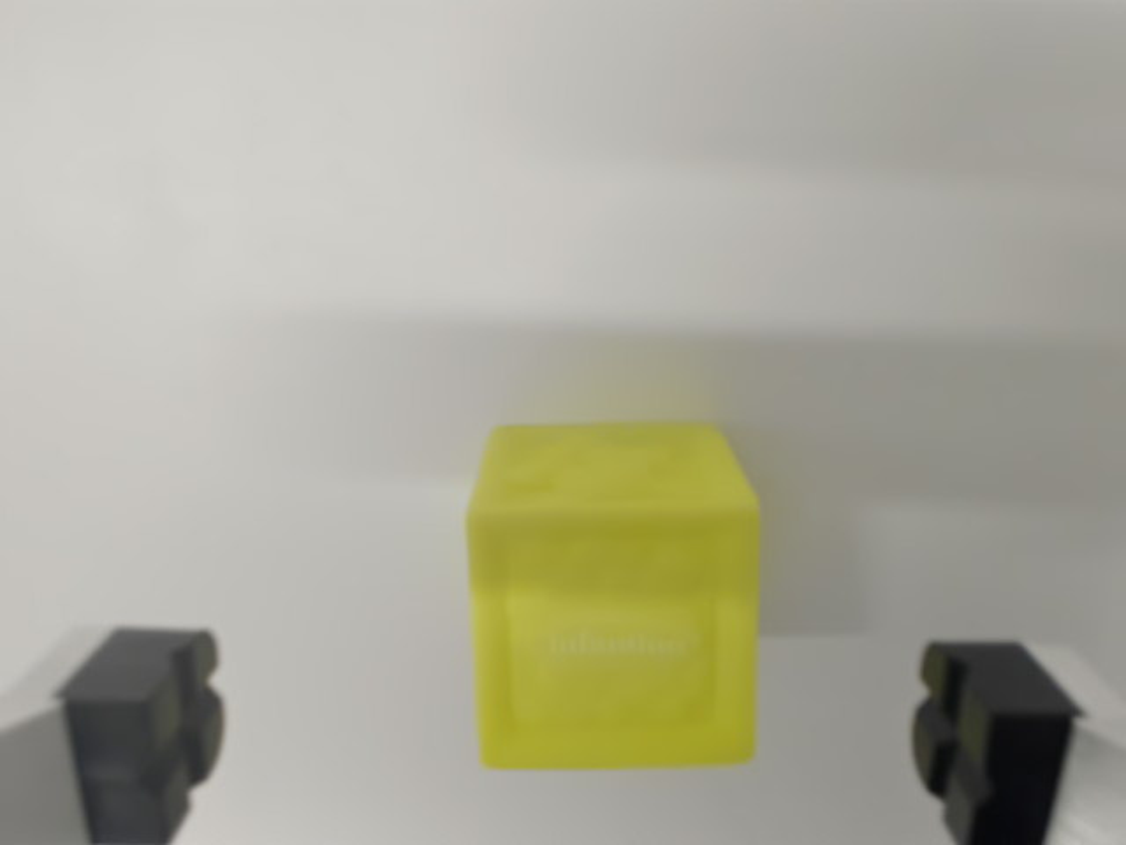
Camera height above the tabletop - 0.20 m
